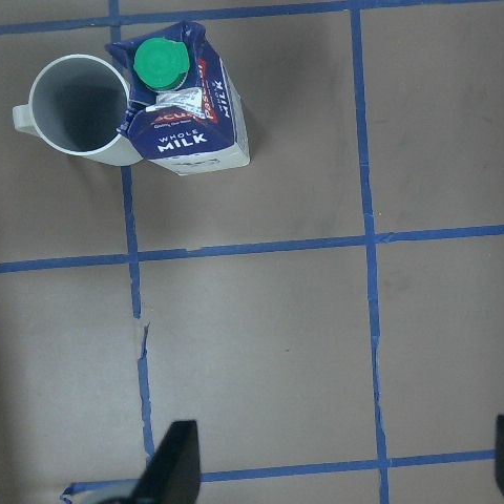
the cup seen at (78, 102) offset left or right of the gripper: 231mm to the left.
the cup seen at (78, 102) forward separation from the gripper tips along the approach axis: 322mm.
